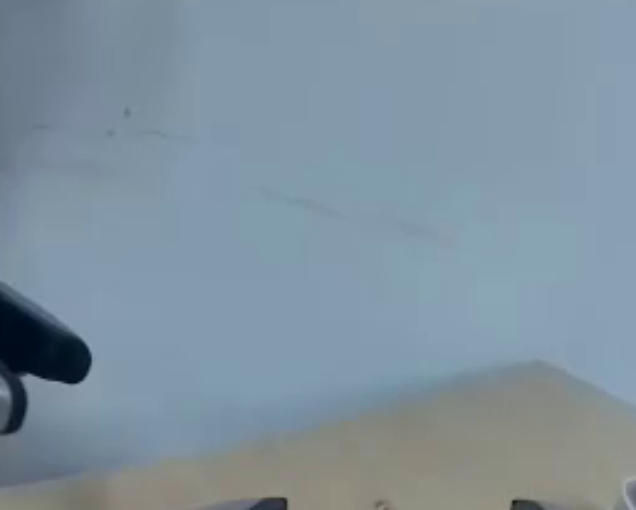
(1) How far away from the viewer does pixel <201, 97> sit?
[A] 30.8 in
[B] 18.5 in
Solution: [B]
(2) Measure the straight-line distance from pixel <360, 152> to pixel <629, 389>.
[A] 31.5 in
[B] 100.6 in
[C] 56.3 in
[D] 179.6 in
Solution: [C]
(3) What's the as-the-crow-flies distance from pixel <330, 206> to pixel <622, 283>?
[A] 55.1 in
[B] 82.2 in
[C] 122.6 in
[D] 37.0 in
Solution: [D]
(4) How far is pixel <201, 97> from pixel <558, 300>?
[A] 17.5 in
[B] 118.1 in
[C] 33.1 in
[D] 62.5 in
Solution: [C]
